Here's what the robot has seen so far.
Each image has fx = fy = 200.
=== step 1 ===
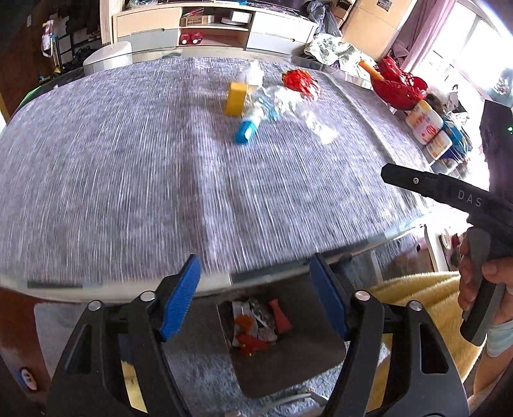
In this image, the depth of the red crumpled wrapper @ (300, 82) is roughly 0.266 m.
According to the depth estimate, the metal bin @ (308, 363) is 0.275 m from the camera.
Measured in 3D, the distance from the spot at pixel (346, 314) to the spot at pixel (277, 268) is 0.092 m.
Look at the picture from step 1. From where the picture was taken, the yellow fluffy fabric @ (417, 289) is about 0.311 m away.
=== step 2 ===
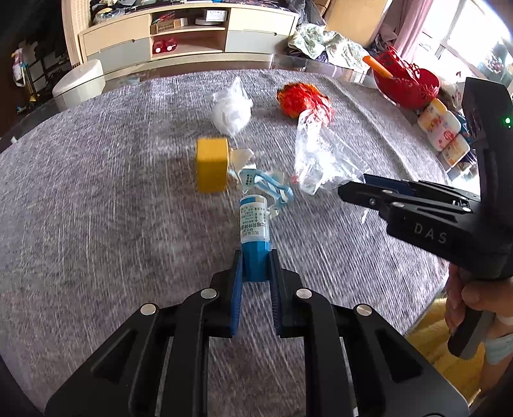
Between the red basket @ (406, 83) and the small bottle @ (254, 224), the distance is 0.508 m.
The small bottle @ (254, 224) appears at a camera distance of 0.121 m.
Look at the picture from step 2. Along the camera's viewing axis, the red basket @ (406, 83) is 0.304 m out.
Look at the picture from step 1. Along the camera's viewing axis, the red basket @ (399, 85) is 0.372 m out.
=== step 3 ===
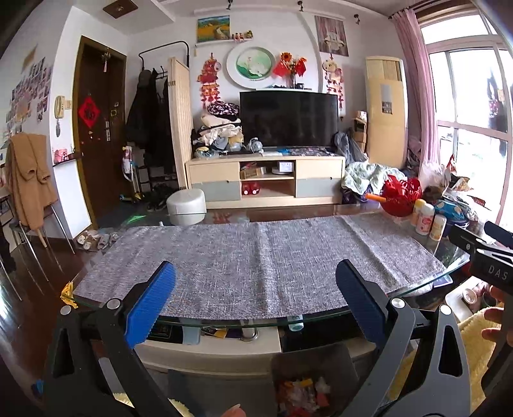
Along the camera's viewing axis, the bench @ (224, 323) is 0.314 m out.
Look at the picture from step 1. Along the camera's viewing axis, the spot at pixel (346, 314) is 0.063 m out.
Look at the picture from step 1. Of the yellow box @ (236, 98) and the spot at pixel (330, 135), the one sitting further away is the spot at pixel (330, 135).
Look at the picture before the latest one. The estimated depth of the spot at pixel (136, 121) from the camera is 0.172 m.
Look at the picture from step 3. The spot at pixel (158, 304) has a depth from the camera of 0.086 m.
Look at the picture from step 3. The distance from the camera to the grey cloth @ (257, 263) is 0.478 m.
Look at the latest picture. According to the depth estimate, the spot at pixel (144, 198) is 2.098 m from the camera.
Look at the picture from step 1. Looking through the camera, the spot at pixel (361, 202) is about 0.208 m away.
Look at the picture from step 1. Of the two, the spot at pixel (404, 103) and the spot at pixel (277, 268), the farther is the spot at pixel (404, 103).
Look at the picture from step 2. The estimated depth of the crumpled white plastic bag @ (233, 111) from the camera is 0.156 m.
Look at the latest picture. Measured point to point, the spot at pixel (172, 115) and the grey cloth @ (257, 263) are 1.551 m apart.
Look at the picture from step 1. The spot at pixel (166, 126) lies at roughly 0.194 m from the camera.
